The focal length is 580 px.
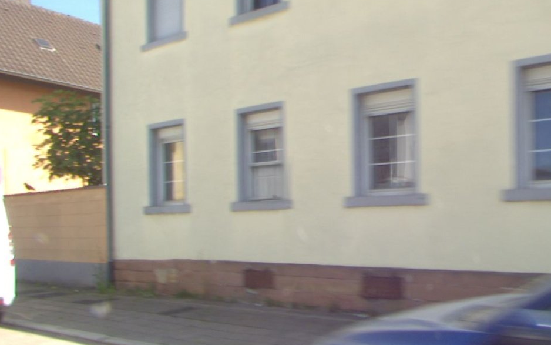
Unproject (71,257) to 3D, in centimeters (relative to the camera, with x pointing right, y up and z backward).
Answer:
(-434, -182, -1362)

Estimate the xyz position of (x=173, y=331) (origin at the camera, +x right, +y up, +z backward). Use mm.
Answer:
(-1287, -1981, -7713)

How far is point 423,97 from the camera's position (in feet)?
24.7

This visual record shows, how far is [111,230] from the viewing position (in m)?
12.3

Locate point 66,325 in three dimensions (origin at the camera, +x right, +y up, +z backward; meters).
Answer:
(-2.82, -2.05, -8.54)

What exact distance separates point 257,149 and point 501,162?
4.68 metres

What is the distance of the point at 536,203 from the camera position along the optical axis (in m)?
6.35

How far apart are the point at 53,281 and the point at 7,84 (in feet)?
32.5

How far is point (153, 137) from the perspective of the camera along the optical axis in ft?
38.4

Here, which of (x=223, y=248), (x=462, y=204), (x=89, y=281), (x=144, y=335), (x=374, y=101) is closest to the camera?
(x=462, y=204)

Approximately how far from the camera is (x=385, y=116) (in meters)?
8.24

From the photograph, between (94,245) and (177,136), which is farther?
(94,245)

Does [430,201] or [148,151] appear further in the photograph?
[148,151]

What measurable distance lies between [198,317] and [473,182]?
4396 mm

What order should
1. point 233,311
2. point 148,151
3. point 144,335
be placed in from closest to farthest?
1. point 144,335
2. point 233,311
3. point 148,151

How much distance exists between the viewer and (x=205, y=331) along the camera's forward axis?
25.1 feet

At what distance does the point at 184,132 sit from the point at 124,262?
9.66 ft

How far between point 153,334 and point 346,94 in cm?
409

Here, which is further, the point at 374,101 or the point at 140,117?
the point at 140,117

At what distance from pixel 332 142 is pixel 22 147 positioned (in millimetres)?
16016

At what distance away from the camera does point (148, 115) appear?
38.5 feet

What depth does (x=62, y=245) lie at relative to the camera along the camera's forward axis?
45.7 feet

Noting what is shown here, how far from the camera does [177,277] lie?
35.7 feet
